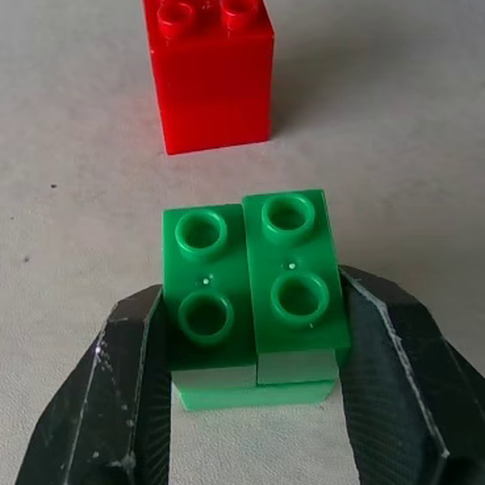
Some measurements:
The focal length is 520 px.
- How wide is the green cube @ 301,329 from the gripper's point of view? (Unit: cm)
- 1.6 cm
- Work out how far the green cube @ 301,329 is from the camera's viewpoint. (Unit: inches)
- 3.6 in
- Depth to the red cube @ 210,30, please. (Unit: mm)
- 128 mm
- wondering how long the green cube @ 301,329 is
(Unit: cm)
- 3.8 cm
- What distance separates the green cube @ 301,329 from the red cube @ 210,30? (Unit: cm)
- 8.0 cm
